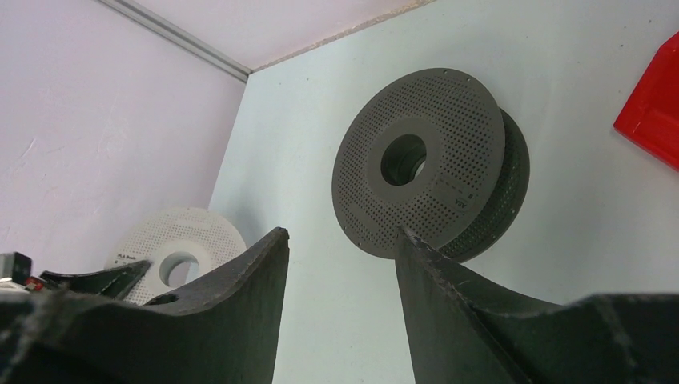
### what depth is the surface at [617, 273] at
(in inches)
Around 10.0 in.

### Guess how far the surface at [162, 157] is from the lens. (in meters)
Around 0.785 m.

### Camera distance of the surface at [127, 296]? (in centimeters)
Around 47.0 cm.

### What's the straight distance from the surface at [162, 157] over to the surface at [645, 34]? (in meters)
Around 0.834 m.

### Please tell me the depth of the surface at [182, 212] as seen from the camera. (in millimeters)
Around 556 mm.

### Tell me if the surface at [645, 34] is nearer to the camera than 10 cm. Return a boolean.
False

